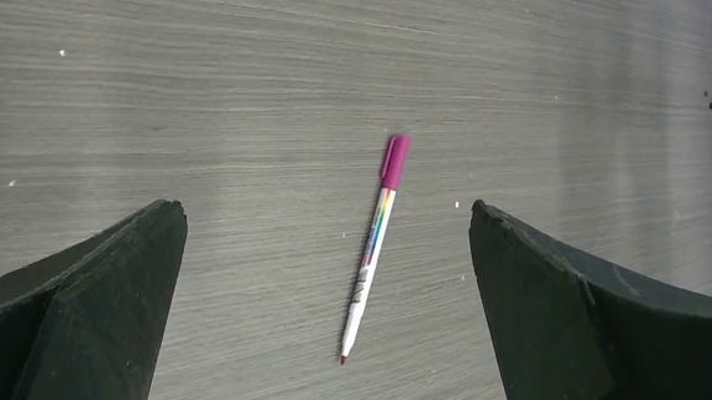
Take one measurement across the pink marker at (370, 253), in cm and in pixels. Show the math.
Real size ≈ 16.9 cm
Edge pixels: (342, 364), (401, 136)
Size in the image = √((401 − 342)² + (364 − 136)²) = 236 px
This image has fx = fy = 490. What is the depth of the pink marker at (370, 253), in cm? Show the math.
Distance from the camera = focal length × real size ÷ size in the image = 490 × 16.9 ÷ 236 = 35.1 cm
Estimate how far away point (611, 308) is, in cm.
7.5
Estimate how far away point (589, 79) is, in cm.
51.8
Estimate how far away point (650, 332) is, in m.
0.066
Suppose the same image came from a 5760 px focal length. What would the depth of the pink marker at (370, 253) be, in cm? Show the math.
Distance from the camera = focal length × real size ÷ size in the image = 5760 × 16.9 ÷ 236 = 412.5 cm
